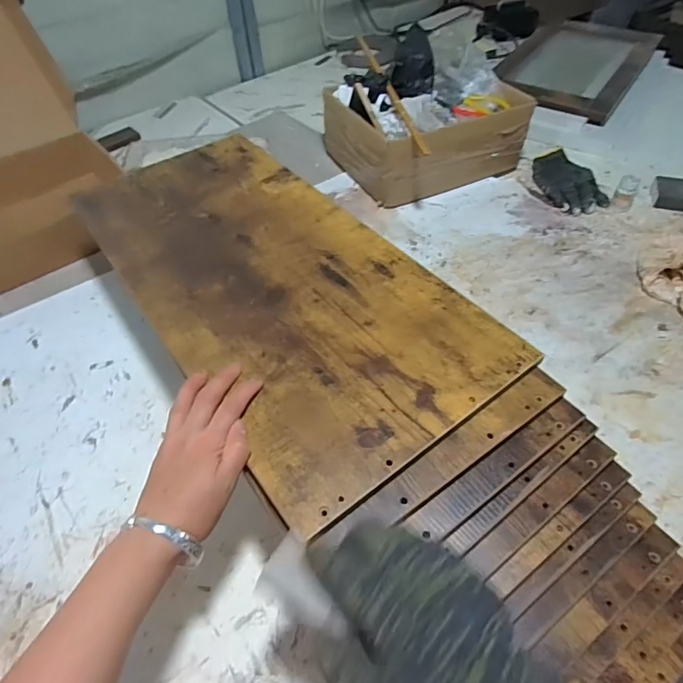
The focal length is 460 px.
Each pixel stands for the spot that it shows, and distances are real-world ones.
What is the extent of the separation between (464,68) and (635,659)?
0.944 meters

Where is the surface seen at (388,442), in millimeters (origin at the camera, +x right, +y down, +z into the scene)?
(39, 83, 380)

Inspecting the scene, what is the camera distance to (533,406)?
0.414 m

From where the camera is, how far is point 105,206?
611mm

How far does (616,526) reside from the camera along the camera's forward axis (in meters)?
0.409

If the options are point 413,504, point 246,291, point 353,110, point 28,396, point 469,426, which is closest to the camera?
point 413,504

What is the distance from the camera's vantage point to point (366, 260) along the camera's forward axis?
0.529 meters

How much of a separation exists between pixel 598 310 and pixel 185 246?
0.577m

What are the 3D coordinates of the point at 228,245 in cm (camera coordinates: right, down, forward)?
(-13.6, -11.6, 55.7)

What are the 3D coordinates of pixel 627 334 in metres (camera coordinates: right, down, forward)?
(0.394, -0.009, 0.638)

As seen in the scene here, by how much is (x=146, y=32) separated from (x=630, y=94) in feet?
3.779

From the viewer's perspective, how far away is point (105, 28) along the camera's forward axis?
1062 mm

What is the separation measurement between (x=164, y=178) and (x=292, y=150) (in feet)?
1.379

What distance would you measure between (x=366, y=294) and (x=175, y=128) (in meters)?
0.861

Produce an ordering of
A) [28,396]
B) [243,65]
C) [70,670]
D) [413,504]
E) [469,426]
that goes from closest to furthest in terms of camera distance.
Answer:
[70,670]
[413,504]
[469,426]
[28,396]
[243,65]

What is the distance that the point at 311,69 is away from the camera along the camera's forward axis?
1314 millimetres

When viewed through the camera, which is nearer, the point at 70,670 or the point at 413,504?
the point at 70,670

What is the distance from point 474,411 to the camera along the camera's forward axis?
39.8cm

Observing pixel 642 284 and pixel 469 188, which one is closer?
pixel 642 284

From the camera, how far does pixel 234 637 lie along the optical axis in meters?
0.422

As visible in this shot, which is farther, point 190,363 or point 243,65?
point 243,65

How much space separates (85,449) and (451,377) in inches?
17.24

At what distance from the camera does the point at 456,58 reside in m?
0.921
